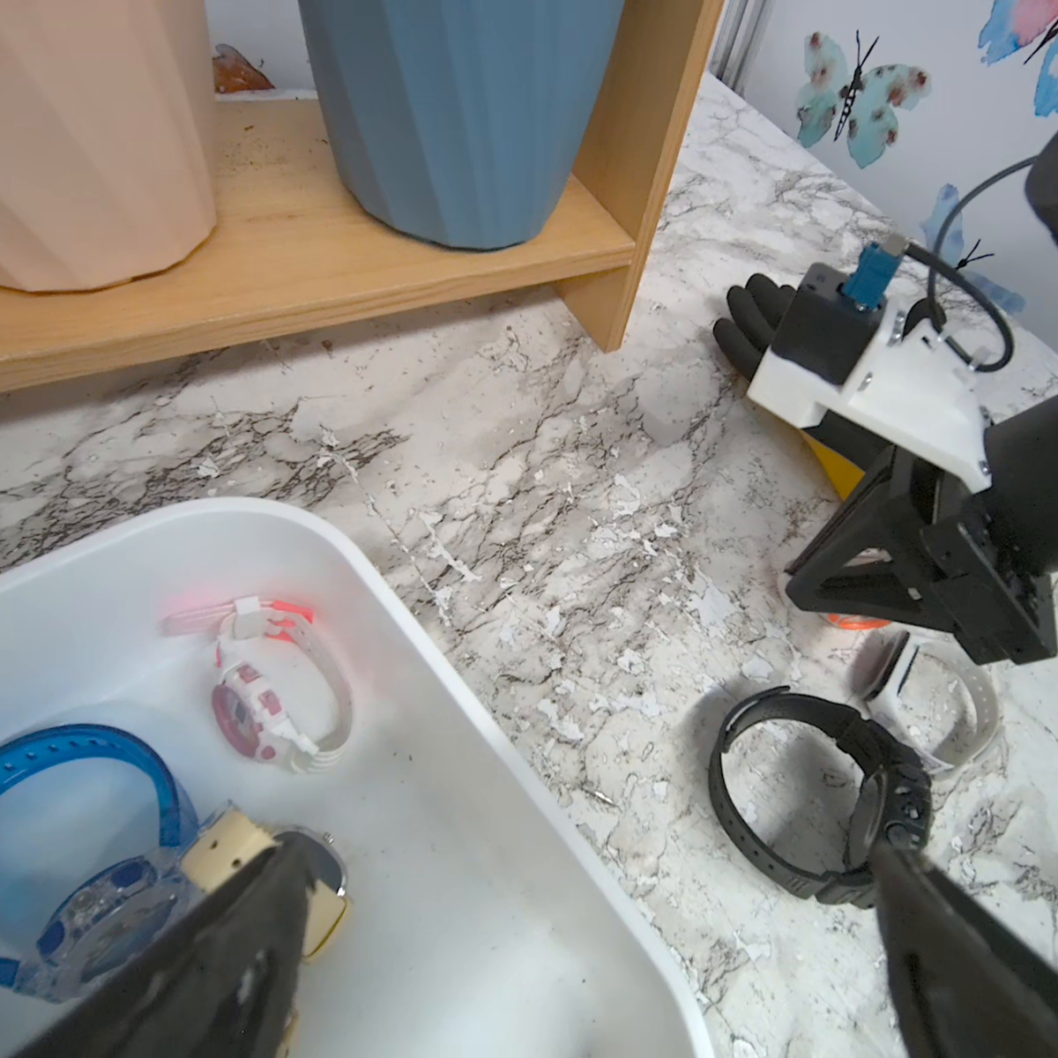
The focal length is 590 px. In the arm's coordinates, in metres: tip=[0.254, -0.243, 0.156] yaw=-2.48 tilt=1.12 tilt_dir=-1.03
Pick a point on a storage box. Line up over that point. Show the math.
Storage box: pixel (34, 590)
Where the gripper would land: (490, 949)
Gap right in the image ≈ -0.149 m
Gap up in the image ≈ 0.077 m
Image right, in the arm's axes = (cos(yaw), sin(yaw)) = (cos(-2.48), sin(-2.48)) = (-0.789, -0.614)
Image up, in the arm's axes = (-sin(yaw), cos(yaw)) = (0.614, -0.789)
Move = gap right × image right + gap up × image up = -0.149 × (-0.789, -0.614) + 0.077 × (0.614, -0.789) = (0.165, 0.031) m
Target = tip + move = (0.254, -0.243) + (0.165, 0.031) = (0.419, -0.212) m
Length of the move = √(0.165² + 0.031²) = 0.168 m
Lined up to begin with (within 0.02 m)? 0.168 ≥ 0.02, so no
